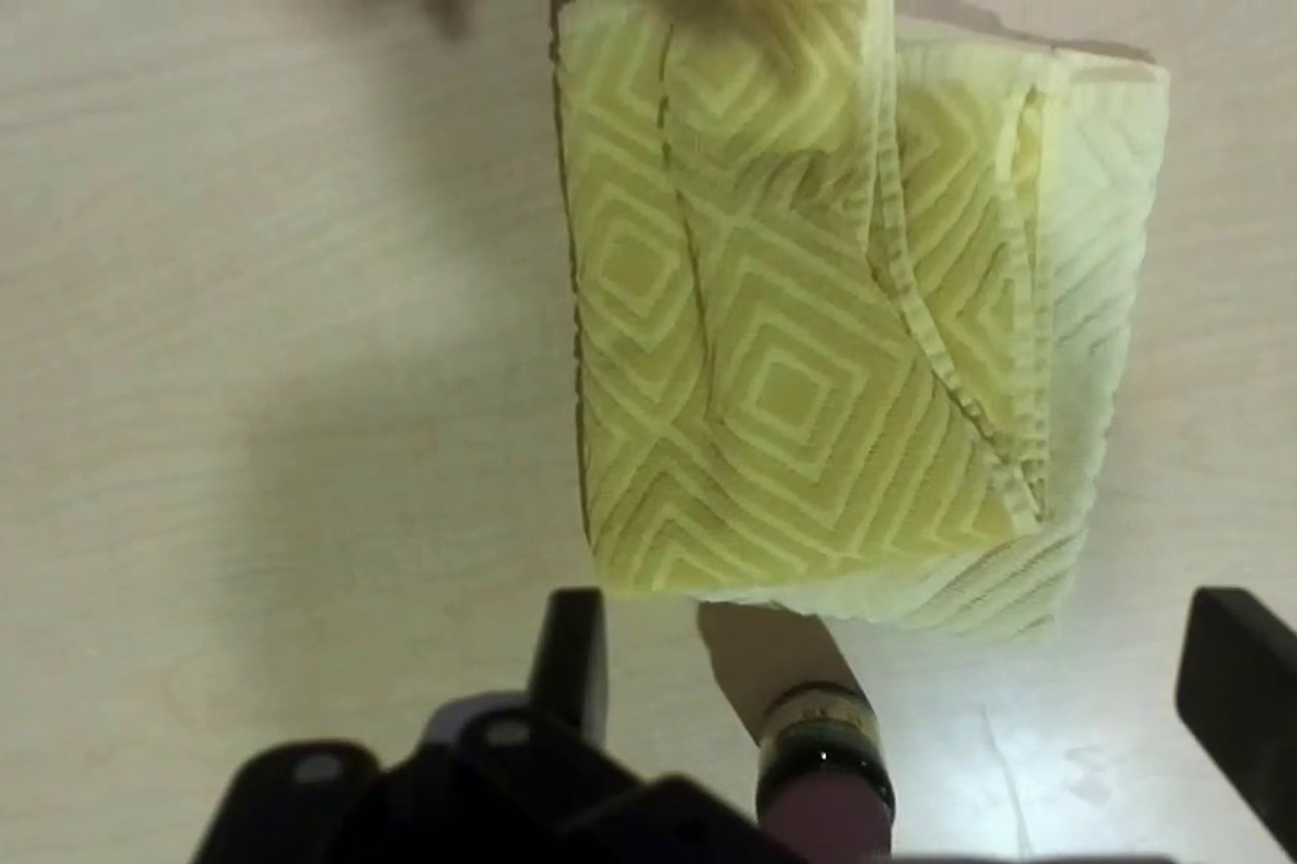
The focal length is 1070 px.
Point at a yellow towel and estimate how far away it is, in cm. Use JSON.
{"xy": [851, 260], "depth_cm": 34.0}
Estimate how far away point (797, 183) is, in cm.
34.3
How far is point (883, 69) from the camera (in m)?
0.345
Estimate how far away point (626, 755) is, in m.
0.433
